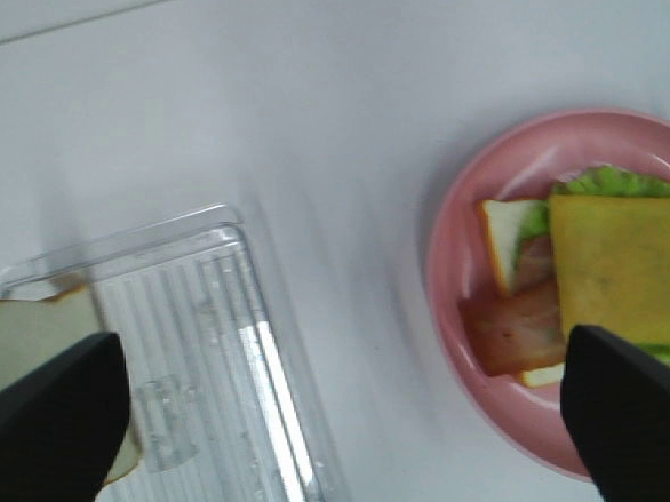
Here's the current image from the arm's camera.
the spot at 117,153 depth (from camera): 36 cm
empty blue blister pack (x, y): not visible
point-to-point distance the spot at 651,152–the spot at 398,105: 15 cm
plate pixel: 449,259
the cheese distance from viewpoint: 31 cm
